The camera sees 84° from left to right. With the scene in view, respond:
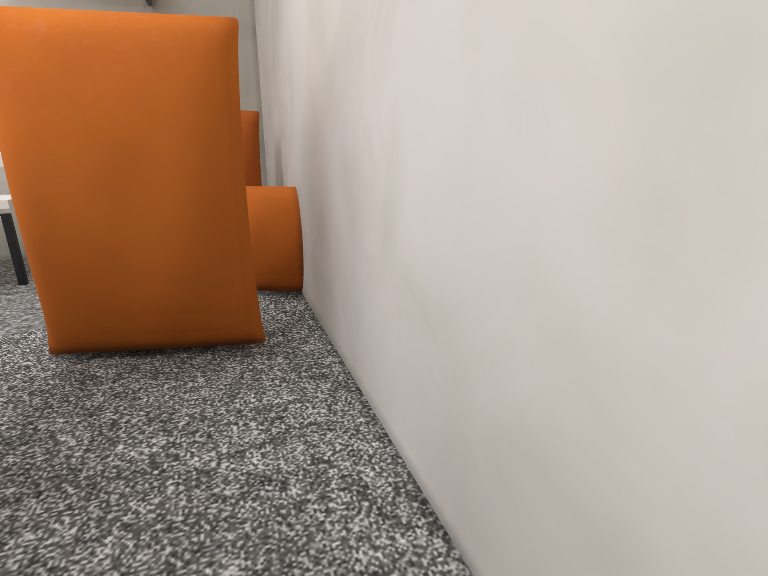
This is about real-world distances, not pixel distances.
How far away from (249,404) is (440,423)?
0.745 metres

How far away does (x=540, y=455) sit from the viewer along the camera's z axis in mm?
609

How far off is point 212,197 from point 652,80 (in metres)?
1.387

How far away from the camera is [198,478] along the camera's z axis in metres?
1.082

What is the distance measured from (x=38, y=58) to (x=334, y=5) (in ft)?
3.034

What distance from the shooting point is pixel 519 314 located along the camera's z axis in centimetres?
62.2

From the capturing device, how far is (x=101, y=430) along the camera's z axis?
1.264 metres

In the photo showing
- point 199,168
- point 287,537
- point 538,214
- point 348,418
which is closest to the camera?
point 538,214

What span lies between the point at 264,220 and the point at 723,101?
2.150 metres

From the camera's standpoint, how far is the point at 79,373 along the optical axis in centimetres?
158.4

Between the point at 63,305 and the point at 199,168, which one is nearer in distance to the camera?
the point at 199,168

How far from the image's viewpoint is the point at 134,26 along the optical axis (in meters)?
1.389

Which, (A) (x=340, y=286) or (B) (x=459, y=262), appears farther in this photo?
(A) (x=340, y=286)

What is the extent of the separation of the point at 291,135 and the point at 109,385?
147.6 centimetres

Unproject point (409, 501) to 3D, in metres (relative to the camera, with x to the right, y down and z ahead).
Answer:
(0.060, 0.503, 1.015)

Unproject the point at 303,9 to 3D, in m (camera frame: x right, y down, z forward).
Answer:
(-0.323, -1.118, 1.729)

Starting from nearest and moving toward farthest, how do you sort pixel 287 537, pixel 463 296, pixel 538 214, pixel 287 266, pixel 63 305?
pixel 538 214, pixel 463 296, pixel 287 537, pixel 63 305, pixel 287 266

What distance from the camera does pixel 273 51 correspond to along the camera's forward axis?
2.601m

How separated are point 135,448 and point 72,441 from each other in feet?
0.641

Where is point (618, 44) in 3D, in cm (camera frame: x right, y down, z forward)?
(23.4, -24.3, 43.0)

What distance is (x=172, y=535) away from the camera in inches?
36.27

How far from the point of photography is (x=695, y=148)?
1.216ft

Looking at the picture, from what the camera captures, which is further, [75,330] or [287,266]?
[287,266]
